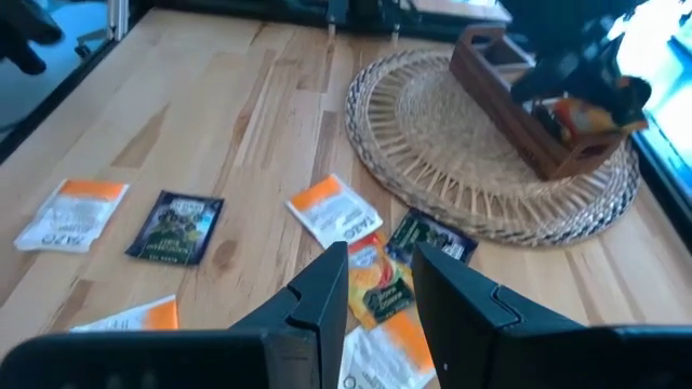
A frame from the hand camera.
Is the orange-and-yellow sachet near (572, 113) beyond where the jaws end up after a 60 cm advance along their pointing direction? No
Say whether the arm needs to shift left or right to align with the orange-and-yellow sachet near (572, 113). Right
